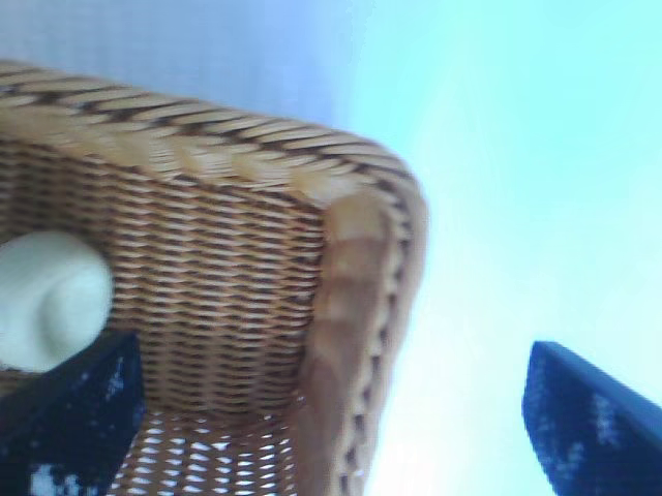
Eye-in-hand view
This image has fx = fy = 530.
Which is closer to the camera if you compare the spot at (391, 271) and the spot at (429, 431)? Going with the spot at (391, 271).
In this picture, how far from the camera is the spot at (61, 178), in millimetres? About 253 mm from the camera.
Estimate the true distance between the spot at (116, 193) and the spot at (116, 309). I need it in millimetres. Just about 59 mm.
The spot at (507, 70) is how far from the camera, in millimetres? About 255 mm from the camera.
How far from the spot at (507, 70) is the spot at (61, 178), in millimetres? I'd say 218 mm.
What is the depth value of the spot at (46, 361), in millimetres? Depth: 233 mm.
Tell me the distance from the viewpoint to the spot at (116, 193). I need it in millimetres. Somewhere near 255 mm.
camera to the spot at (116, 309) distance pls
I need it in millimetres. It's roughly 268 mm from the lens.
